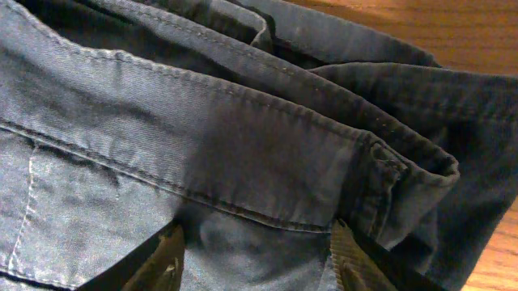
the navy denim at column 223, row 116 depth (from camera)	8.5 cm
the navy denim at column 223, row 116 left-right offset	Left: 1.0 cm
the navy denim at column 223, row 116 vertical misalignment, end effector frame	Up: 4.4 cm
